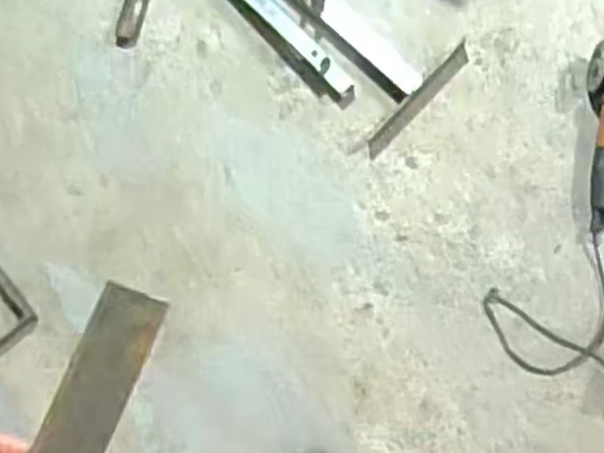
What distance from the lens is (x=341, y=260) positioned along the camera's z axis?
141.9 centimetres

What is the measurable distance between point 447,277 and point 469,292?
4.5 centimetres

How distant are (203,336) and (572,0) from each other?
0.878 m

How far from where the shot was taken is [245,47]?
149.4cm

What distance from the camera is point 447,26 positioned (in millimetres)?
1448

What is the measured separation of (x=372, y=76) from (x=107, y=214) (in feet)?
1.742

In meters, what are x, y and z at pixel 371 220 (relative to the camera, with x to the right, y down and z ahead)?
(0.122, -0.010, 1.419)

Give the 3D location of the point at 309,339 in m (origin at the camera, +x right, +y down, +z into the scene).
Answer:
(0.014, 0.191, 1.413)

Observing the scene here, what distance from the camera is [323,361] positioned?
140.5 centimetres

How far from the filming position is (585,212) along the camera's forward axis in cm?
135.8

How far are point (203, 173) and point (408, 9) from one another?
18.57 inches

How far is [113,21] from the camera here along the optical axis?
5.037 ft

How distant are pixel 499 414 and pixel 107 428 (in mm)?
1003

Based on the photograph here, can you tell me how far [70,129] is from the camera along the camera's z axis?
1.523m

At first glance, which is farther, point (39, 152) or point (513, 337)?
point (39, 152)

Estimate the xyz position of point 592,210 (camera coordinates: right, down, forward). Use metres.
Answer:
(0.494, -0.027, 1.358)

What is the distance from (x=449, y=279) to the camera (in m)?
1.395

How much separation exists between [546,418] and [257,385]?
48.8 cm

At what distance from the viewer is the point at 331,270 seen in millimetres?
1422
